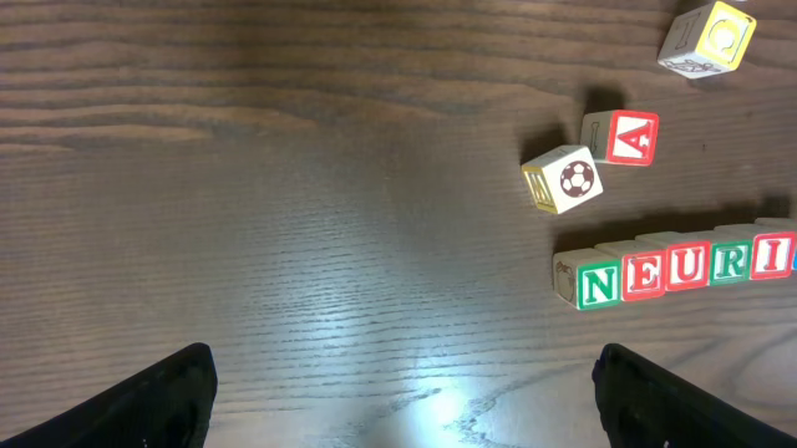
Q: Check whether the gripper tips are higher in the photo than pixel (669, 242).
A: No.
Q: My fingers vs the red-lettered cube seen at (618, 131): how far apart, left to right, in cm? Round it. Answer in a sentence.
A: In the left-right direction, the red-lettered cube seen at (618, 131) is displaced from the claw by 12 cm to the right.
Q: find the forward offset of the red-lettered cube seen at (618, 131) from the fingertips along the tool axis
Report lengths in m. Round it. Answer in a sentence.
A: The approach-axis offset between the TCP and the red-lettered cube seen at (618, 131) is 0.16 m.
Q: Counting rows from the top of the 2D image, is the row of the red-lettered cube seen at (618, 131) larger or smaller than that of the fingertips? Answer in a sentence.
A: The row number is smaller for the red-lettered cube seen at (618, 131).
